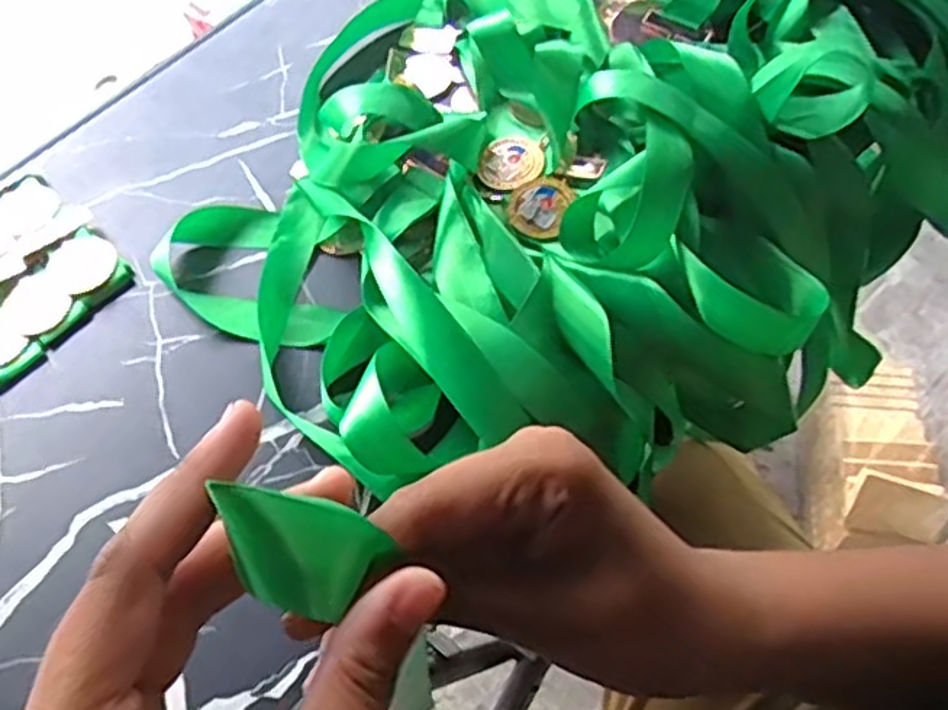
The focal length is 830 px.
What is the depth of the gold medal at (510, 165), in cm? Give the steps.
Edge pixels: (478, 165), (545, 165)
True size ≈ 3.8 cm
Apparent size = 545 − 478 = 67 px
Distance = focal length × true size / apparent size = 830 × 3.8 / 67 = 47.1 cm
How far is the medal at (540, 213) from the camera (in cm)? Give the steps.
Edge pixels: (555, 176), (527, 239)
True size ≈ 3.7 cm
Apparent size = √((555 − 527)² + (239 − 176)²) = 69 px
Distance = focal length × true size / apparent size = 830 × 3.7 / 69 = 44.5 cm
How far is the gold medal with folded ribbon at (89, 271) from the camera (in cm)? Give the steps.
Edge pixels: (66, 239), (115, 293)
True size ≈ 4.2 cm
Apparent size = √((115 − 66)² + (293 − 239)²) = 73 px
Distance = focal length × true size / apparent size = 830 × 4.2 / 73 = 47.8 cm
